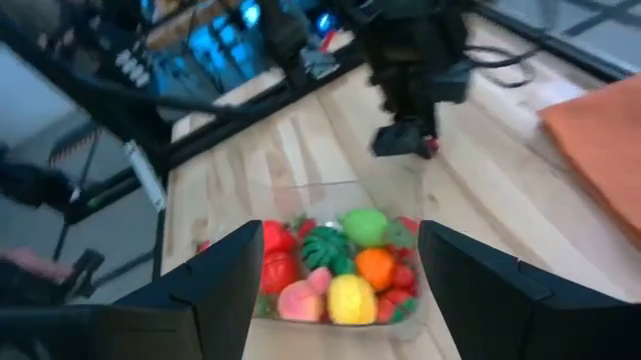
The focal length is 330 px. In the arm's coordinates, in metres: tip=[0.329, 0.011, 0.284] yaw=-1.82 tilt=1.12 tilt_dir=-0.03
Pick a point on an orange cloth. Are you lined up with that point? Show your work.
Orange cloth: at (593, 123)
Spot straight below the gripper: below the image
Offset right in the image ≈ 0.227 m
Offset up in the image ≈ 0.251 m
Image right, in the arm's axes = (cos(yaw), sin(yaw)) = (cos(-1.82), sin(-1.82)) = (-0.247, -0.969)
Image up, in the arm's axes = (-sin(yaw), cos(yaw)) = (0.969, -0.247)
Move = offset right · image right + offset up · image up = 0.227 · (-0.247, -0.969) + 0.251 · (0.969, -0.247) = (0.187, -0.282) m
Goal = tip + move = (0.329, 0.011) + (0.187, -0.282) = (0.516, -0.271) m
Length of the move = √(0.187² + (-0.282)²) = 0.338 m
Lined up (within 0.02 m)? 0.338 ≥ 0.02, so no
